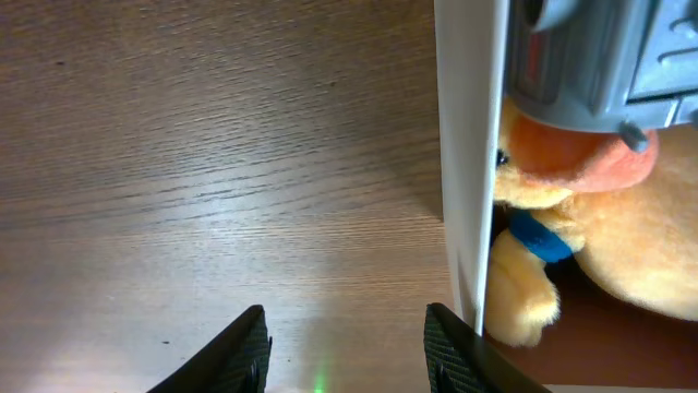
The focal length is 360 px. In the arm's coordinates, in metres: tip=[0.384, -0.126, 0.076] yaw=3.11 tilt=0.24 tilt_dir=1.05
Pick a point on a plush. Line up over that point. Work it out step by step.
Plush: at (558, 169)
Where the gripper would land: (371, 152)
Offset right in the image ≈ 0.051 m
Offset up in the image ≈ 0.036 m, after correcting for the viewing angle (in raw pixels, the point is below the landing spot)
Image right, in the arm's axes = (cos(yaw), sin(yaw)) = (cos(3.11), sin(3.11)) = (-1.000, 0.032)
Image up, in the arm's axes = (-sin(yaw), cos(yaw)) = (-0.032, -1.000)
Move = offset right × image right + offset up × image up = 0.051 × (-1.000, 0.032) + 0.036 × (-0.032, -1.000) = (-0.052, -0.034) m
Goal = tip + move = (0.384, -0.126) + (-0.052, -0.034) = (0.332, -0.160) m
Length of the move = √((-0.052)² + (-0.034)²) = 0.062 m
Already lined up (within 0.02 m)? 0.062 ≥ 0.02, so no
